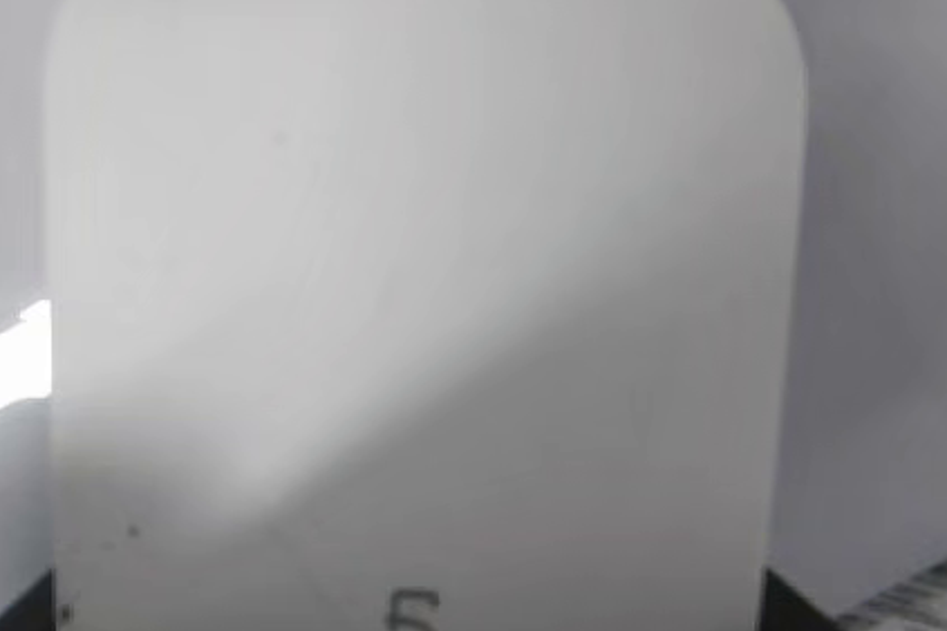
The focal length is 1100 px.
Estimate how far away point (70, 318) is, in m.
0.085
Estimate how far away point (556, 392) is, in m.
0.087
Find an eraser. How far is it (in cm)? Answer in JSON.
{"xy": [417, 448], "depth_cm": 8.7}
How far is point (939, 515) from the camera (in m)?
0.142
